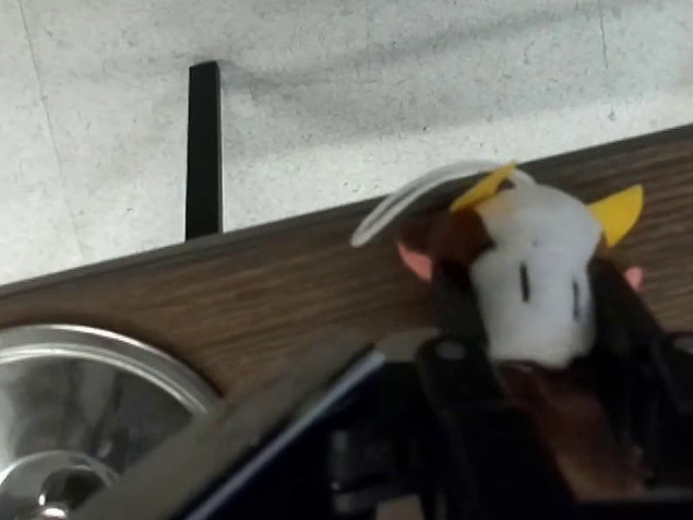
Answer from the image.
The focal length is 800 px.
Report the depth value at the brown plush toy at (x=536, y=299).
15 cm

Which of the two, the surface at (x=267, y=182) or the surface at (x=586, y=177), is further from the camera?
The surface at (x=267, y=182)

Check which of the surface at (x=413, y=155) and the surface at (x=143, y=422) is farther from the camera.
The surface at (x=413, y=155)

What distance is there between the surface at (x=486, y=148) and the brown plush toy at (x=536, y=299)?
79 cm

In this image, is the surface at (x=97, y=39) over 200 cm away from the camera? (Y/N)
N

